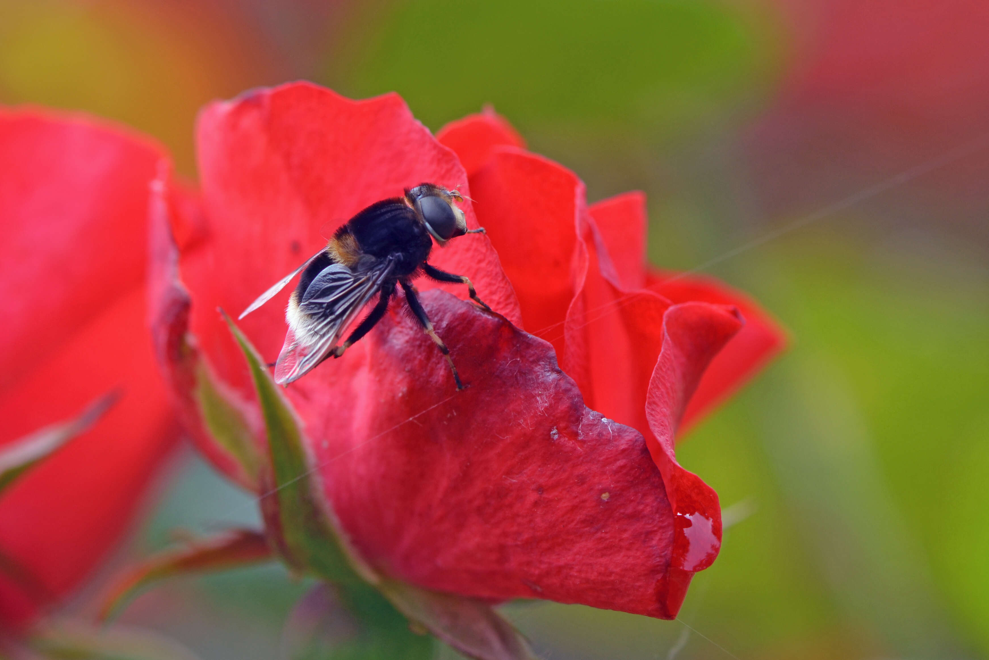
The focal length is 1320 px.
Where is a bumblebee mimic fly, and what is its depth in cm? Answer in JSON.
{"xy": [367, 274], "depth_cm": 7.6}
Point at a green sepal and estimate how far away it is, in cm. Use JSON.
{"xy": [296, 488], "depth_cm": 7.6}
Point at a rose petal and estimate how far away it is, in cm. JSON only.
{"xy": [486, 467], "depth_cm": 7.0}
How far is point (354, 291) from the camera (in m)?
0.07
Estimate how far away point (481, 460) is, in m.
0.07
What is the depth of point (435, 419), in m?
0.07
